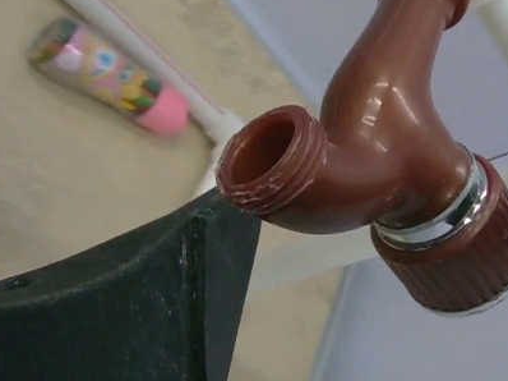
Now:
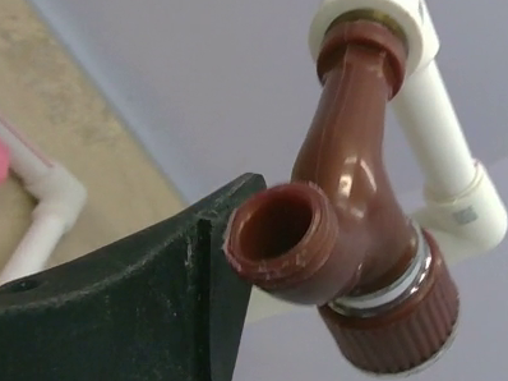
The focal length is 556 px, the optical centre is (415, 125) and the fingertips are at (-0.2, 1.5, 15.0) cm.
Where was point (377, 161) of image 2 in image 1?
[420, 86]
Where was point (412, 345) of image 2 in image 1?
[469, 283]
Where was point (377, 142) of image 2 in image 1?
[422, 66]
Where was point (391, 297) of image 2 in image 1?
[440, 230]
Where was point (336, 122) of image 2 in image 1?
[375, 44]
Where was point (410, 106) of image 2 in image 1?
out of view
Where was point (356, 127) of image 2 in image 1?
[395, 49]
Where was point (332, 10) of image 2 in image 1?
out of view
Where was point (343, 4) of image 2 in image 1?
out of view
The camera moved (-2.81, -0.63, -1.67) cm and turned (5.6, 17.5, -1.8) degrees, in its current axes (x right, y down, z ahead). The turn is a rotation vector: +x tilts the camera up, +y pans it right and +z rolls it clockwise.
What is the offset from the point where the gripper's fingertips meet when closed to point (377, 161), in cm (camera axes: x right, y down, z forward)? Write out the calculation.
Match in image 1: (420, 86)
Lens distortion: small
With the camera's turn undone = (420, 86) rotated by (-5.6, -17.5, 1.8) degrees = (246, 138)
Shift in x = 246 - 377 = -131 px
Pixels from centre = 246 - 415 = -169 px
Depth = (focal length * move right - pixels from centre * move ahead) / shift = (556 * (-2.81) - (-169) * (-1.67)) / (-131) = (-1562.36 - 282.23) / (-131) = -1844.59 / (-131) = 14.1 cm
Right of the camera = (x - centre x) * depth / focal length = (377 - 415) * 14.1 / 556 = -1.0 cm
Down from the camera = (y - centre y) * depth / focal length = (161 - 125) * 14.1 / 556 = 0.9 cm
From the fingertips = (right, down, depth) - fingertips = (-1.0, 0.9, 14.1) - (-0.2, 1.5, 15.0) = (-0.8, -0.6, -0.9) cm
Between the fingers? maybe
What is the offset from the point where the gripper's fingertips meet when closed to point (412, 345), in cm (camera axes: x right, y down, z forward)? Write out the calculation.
Match in image 1: (469, 283)
Lens distortion: small
With the camera's turn undone = (469, 283) rotated by (-5.6, -17.5, 1.8) degrees = (290, 347)
Shift in x = 290 - 412 = -122 px
Pixels from centre = 290 - 415 = -125 px
Depth = (focal length * move right - pixels from centre * move ahead) / shift = (556 * (-2.81) - (-125) * (-1.67)) / (-122) = (-1562.36 - 208.75) / (-122) = -1771.11 / (-122) = 14.5 cm
Right of the camera = (x - centre x) * depth / focal length = (412 - 415) * 14.5 / 556 = -0.1 cm
Down from the camera = (y - centre y) * depth / focal length = (345 - 125) * 14.5 / 556 = 5.7 cm
From the fingertips = (right, down, depth) - fingertips = (-0.1, 5.7, 14.5) - (-0.2, 1.5, 15.0) = (0.1, 4.2, -0.5) cm
Between the fingers? no
